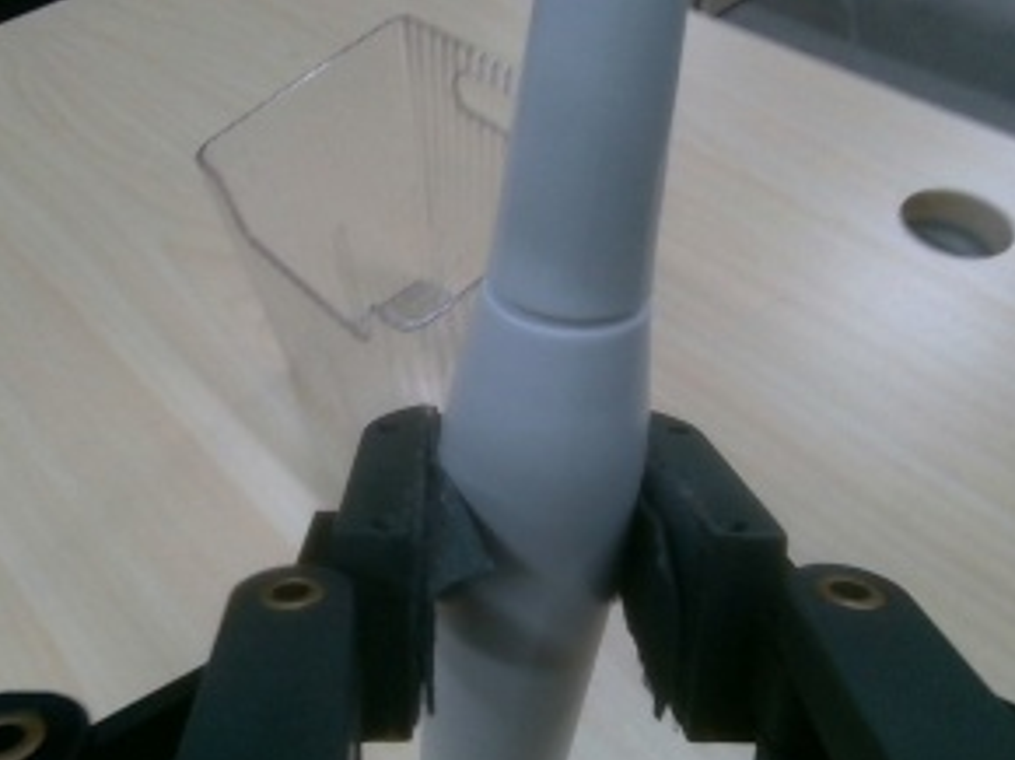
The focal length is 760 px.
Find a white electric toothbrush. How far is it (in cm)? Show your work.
Position in the image: (544, 411)
Endpoints: (448, 406), (646, 425)
Size in the image = √((646 − 448)² + (425 − 406)²) = 199 px
True size ≈ 2.3 cm
Distance = focal length × true size / size in the image = 760 × 2.3 / 199 = 8.8 cm
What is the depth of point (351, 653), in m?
0.062
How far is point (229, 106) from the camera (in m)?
0.442
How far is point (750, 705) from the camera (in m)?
0.076
